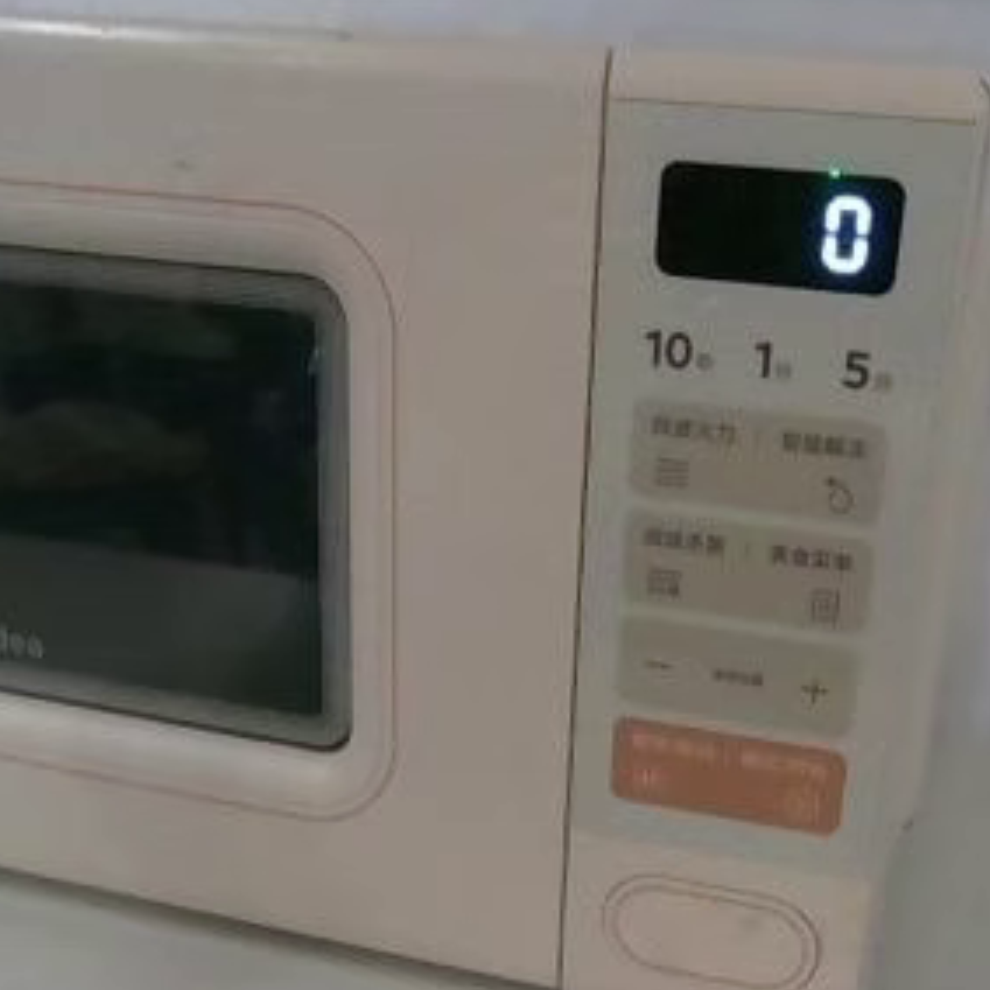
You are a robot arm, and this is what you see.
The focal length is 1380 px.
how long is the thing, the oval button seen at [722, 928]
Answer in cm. 5.8
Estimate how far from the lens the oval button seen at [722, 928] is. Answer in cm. 35.8
